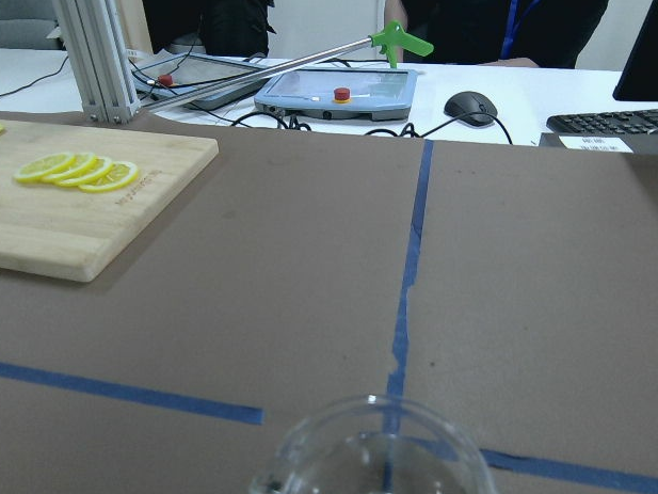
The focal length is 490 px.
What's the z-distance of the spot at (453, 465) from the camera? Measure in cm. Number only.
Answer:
25.1
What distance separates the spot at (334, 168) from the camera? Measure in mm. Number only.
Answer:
527
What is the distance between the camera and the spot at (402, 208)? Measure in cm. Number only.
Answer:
45.8
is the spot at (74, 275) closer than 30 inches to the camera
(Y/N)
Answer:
Y.
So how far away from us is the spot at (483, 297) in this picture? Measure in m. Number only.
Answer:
0.358
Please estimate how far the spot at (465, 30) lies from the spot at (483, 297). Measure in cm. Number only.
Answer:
123.9
